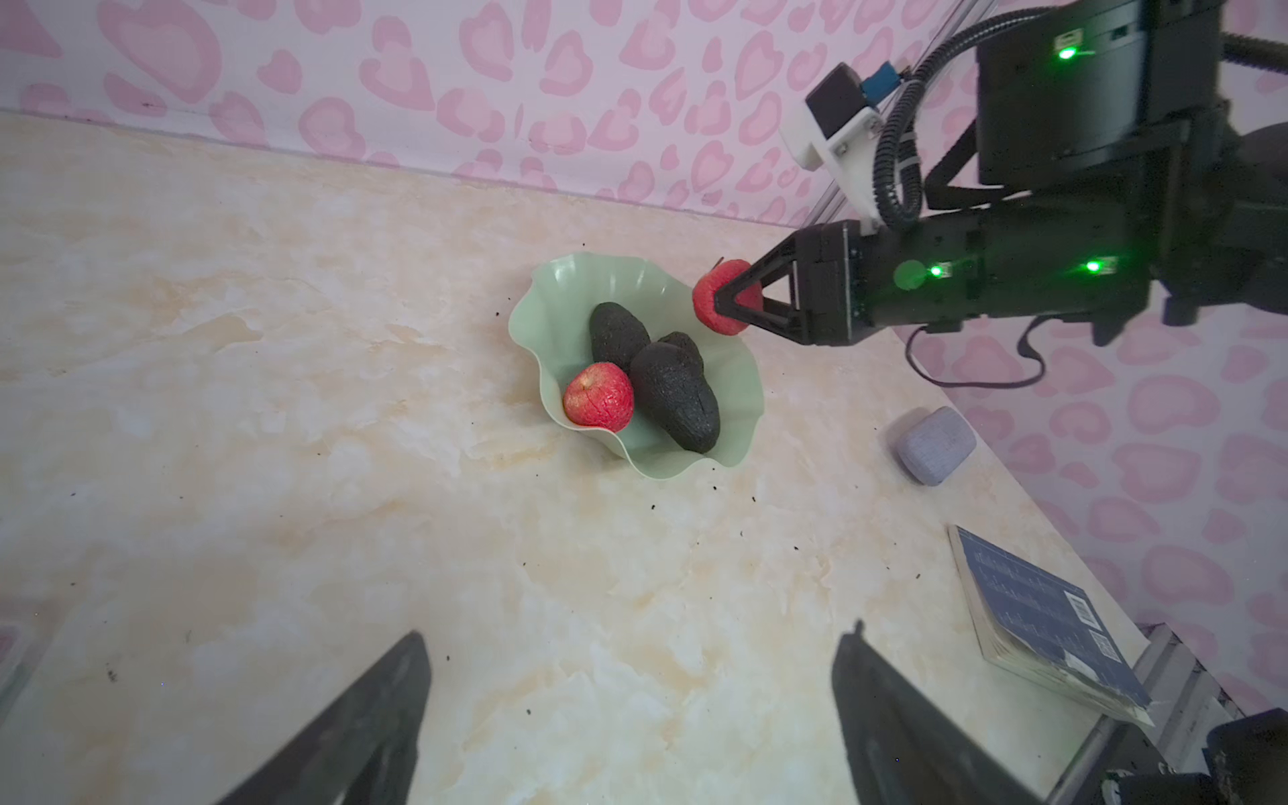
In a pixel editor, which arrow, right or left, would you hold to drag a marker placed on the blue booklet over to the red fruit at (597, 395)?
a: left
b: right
a
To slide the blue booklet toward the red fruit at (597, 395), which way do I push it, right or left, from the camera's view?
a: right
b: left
b
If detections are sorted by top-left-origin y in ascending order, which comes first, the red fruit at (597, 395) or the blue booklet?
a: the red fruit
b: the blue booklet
a
